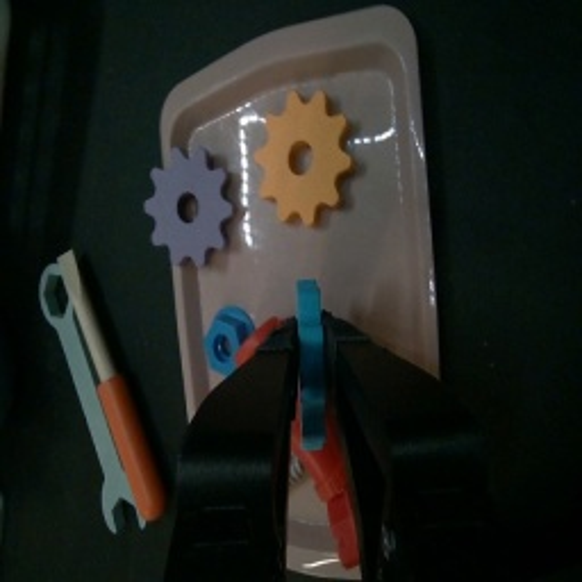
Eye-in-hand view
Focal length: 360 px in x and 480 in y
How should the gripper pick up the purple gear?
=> Close the jaws gently on opposite sides of its toothed rim and lift it straight up.
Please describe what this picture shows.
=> A black gripper holds a blue piece above a pale pink tray with orange and purple gears, a blue nut and a red item, while a toy wrench and screwdriver lie on the dark surface to the left.
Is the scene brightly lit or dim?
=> The scene is dim, with a few shiny reflections on the tray.
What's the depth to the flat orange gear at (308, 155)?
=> About 18.4 cm.
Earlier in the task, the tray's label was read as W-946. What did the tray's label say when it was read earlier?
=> The label was read as W-946.
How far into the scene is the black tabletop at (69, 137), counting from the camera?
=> About 26.4 cm.
